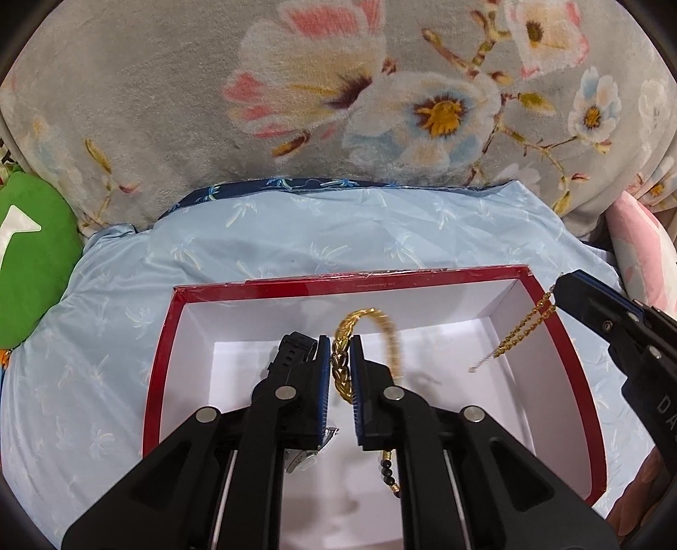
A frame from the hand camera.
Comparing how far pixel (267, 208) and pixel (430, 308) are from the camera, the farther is pixel (267, 208).
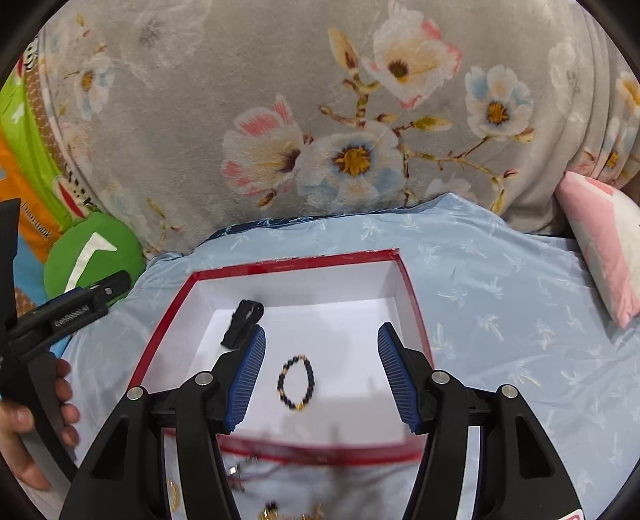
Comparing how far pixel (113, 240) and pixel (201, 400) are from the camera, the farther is pixel (113, 240).
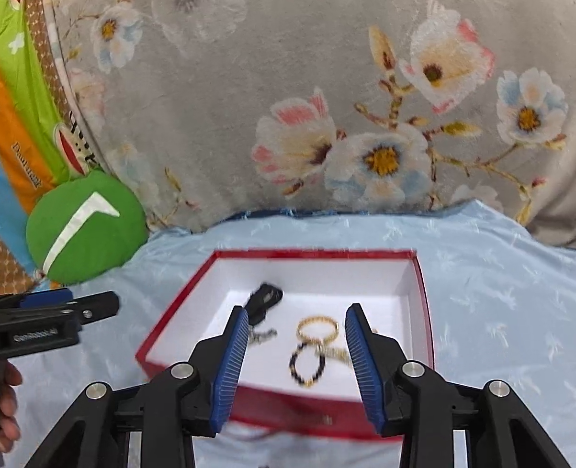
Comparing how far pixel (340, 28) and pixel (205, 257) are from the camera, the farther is pixel (205, 257).
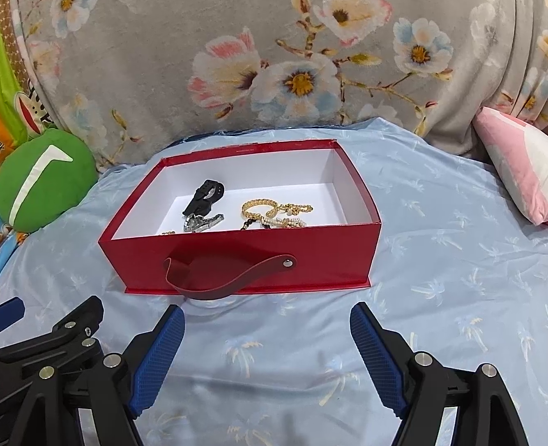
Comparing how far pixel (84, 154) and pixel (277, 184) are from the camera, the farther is pixel (84, 154).
